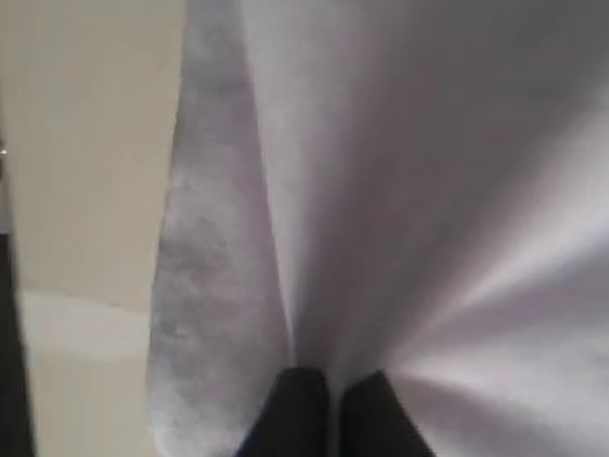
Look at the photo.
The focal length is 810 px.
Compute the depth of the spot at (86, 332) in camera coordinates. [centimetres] 22.2 centimetres.
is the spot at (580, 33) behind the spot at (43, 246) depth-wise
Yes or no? No.
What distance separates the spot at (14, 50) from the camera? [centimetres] 18.5 centimetres.
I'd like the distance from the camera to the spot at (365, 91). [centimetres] 15.3 centimetres.
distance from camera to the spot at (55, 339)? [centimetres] 22.6 centimetres.
